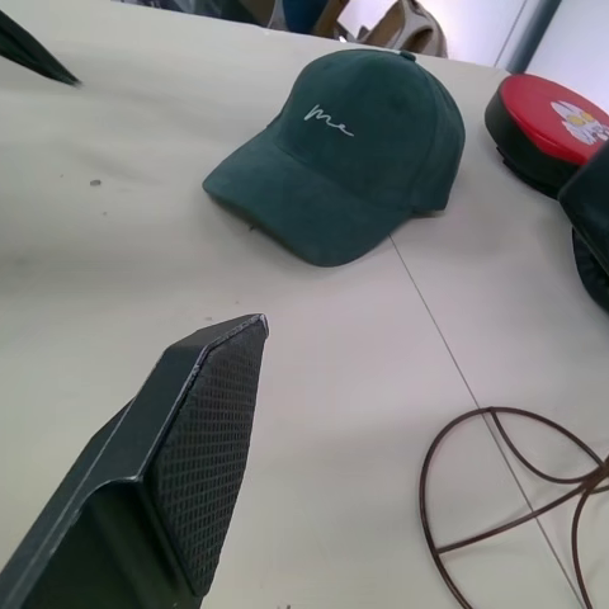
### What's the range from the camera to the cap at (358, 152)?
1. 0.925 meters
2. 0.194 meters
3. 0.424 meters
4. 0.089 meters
3. 0.424 meters

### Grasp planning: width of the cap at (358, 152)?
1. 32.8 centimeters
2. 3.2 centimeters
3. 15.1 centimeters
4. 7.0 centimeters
3. 15.1 centimeters

